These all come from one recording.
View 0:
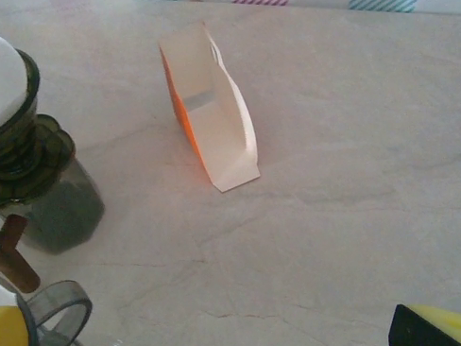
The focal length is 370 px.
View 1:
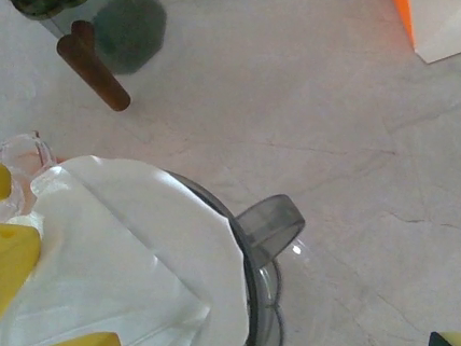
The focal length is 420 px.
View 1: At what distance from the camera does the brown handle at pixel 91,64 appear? about 33.2 cm
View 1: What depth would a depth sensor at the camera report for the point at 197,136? about 37.0 cm
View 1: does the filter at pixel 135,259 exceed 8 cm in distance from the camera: yes
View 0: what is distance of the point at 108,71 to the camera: about 51.5 cm
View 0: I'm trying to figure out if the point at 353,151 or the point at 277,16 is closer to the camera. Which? the point at 353,151
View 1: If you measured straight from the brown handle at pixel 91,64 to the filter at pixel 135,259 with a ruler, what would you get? about 23.5 cm
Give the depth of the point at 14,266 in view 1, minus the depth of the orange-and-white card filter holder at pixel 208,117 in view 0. -30.5 cm
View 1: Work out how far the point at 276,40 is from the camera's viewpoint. about 37.2 cm
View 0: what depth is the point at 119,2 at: about 62.0 cm
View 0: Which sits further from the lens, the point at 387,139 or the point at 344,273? the point at 387,139
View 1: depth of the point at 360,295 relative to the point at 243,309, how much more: about 16.9 cm
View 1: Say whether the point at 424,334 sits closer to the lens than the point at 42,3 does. yes
